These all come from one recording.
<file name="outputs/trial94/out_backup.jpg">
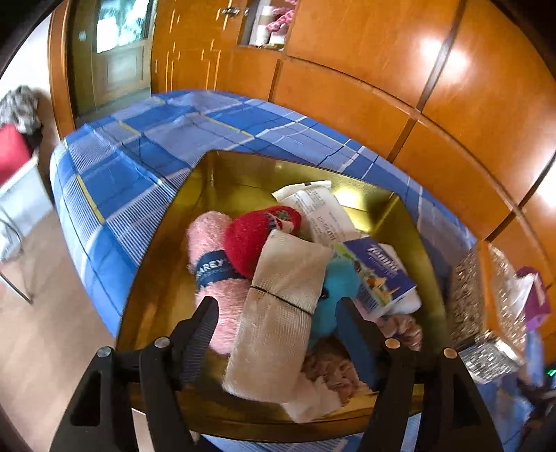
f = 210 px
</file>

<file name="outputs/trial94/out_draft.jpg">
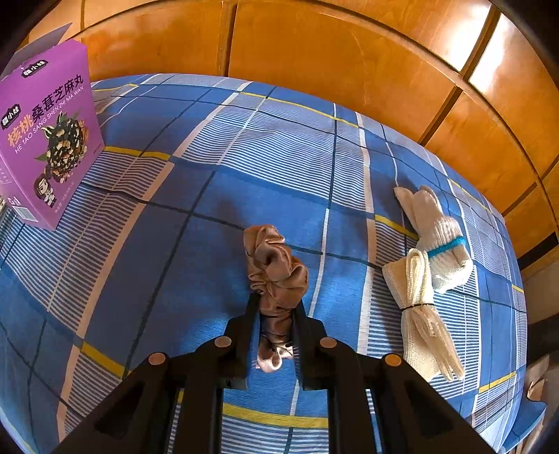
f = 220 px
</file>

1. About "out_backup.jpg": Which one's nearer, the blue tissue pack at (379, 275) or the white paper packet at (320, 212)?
Of the white paper packet at (320, 212) and the blue tissue pack at (379, 275), the one nearer the lens is the blue tissue pack.
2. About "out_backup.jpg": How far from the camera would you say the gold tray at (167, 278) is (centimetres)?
The distance from the camera to the gold tray at (167, 278) is 18.0 centimetres.
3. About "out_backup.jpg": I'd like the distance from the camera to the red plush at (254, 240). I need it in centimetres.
Along the camera's viewing axis, the red plush at (254, 240) is 16.3 centimetres out.
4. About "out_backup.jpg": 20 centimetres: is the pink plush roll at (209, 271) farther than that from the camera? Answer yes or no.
no
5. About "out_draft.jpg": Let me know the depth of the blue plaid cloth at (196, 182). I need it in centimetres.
The blue plaid cloth at (196, 182) lies at roughly 15.3 centimetres from the camera.
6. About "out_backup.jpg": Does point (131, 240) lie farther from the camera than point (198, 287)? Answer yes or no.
yes
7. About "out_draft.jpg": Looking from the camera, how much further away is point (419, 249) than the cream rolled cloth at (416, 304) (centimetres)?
With the cream rolled cloth at (416, 304) set to zero depth, point (419, 249) sits at 3.4 centimetres.
